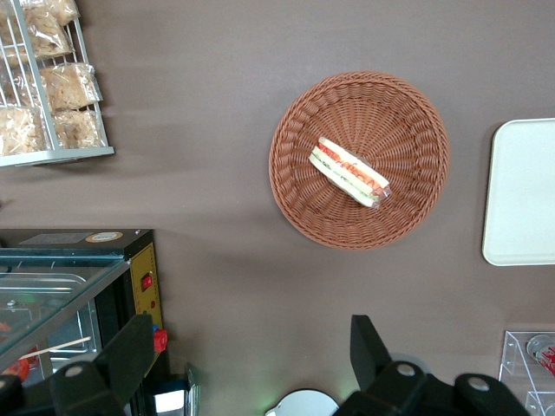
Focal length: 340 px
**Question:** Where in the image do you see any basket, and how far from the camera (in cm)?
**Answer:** 408,113, 55.3 centimetres

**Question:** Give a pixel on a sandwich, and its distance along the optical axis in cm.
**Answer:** 349,172, 52.0 centimetres

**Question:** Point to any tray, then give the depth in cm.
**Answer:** 525,191, 60.1 centimetres

